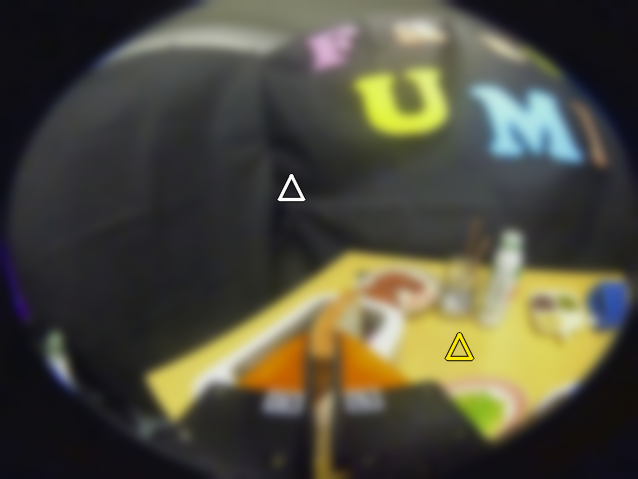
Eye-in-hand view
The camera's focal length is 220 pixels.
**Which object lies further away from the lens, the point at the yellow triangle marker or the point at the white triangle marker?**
The point at the white triangle marker

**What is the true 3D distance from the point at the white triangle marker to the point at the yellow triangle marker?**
90.9 centimeters

